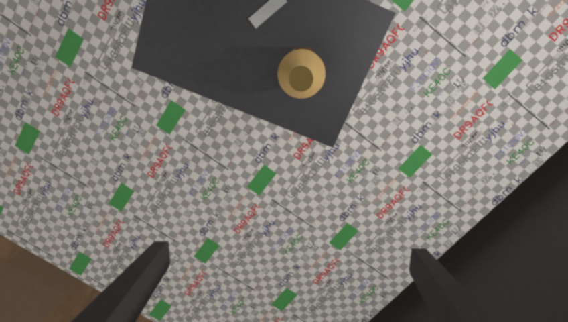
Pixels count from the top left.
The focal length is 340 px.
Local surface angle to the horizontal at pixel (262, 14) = 0 degrees
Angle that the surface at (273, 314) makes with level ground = 0 degrees
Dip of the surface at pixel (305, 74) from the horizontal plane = 1 degree
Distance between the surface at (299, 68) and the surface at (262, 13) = 21cm
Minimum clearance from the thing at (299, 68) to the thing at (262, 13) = 7cm
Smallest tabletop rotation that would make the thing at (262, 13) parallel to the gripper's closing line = 38 degrees
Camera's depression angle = 70 degrees
